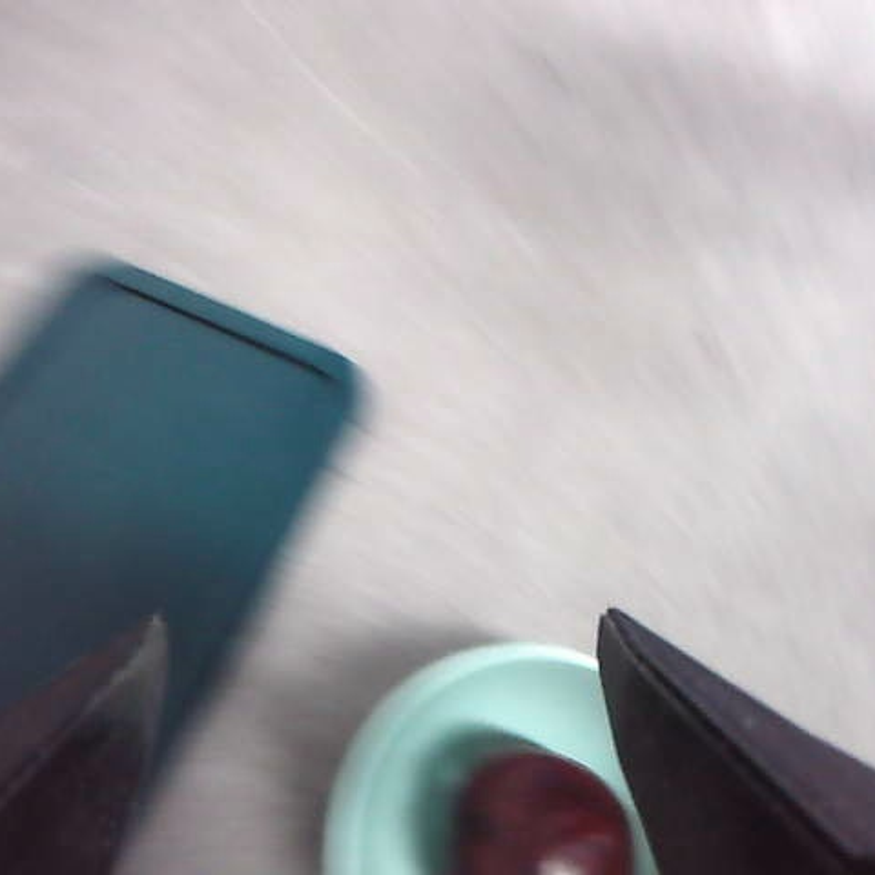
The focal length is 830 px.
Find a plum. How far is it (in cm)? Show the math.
Location: (540, 817)
Edge pixels: (458, 813), (624, 813)
Apparent size = 624 - 458 = 166 px
True size ≈ 5.2 cm
Depth = focal length × true size / apparent size = 830 × 5.2 / 166 = 26.0 cm
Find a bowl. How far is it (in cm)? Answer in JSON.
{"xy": [391, 768], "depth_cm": 27.3}
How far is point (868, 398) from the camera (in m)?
0.372
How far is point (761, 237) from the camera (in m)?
0.416
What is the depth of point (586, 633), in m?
0.320
